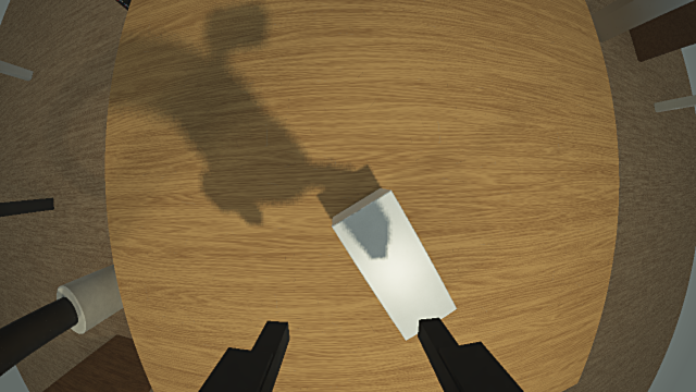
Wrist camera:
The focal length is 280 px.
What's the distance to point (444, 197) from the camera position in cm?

Point (444, 197) is at a depth of 29.7 cm.

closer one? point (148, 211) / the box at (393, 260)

Of the two, point (148, 211) and the box at (393, 260), the one nearest the camera is the box at (393, 260).

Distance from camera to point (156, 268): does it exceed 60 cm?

nope

